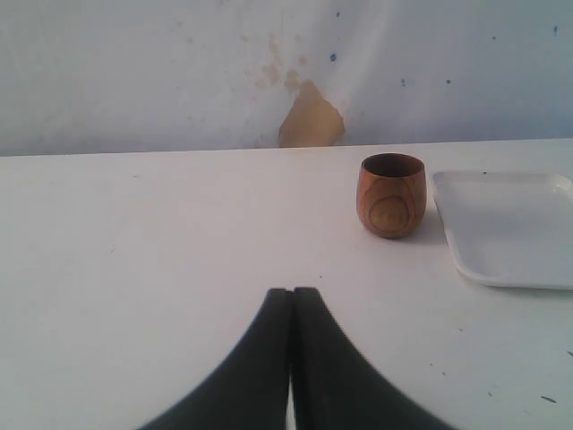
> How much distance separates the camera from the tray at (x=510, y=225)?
about 49.0 centimeters
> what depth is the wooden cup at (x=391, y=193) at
about 45.3 centimeters
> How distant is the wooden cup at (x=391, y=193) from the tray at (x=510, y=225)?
about 14.8 centimeters
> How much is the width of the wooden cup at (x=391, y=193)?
about 7.3 centimeters
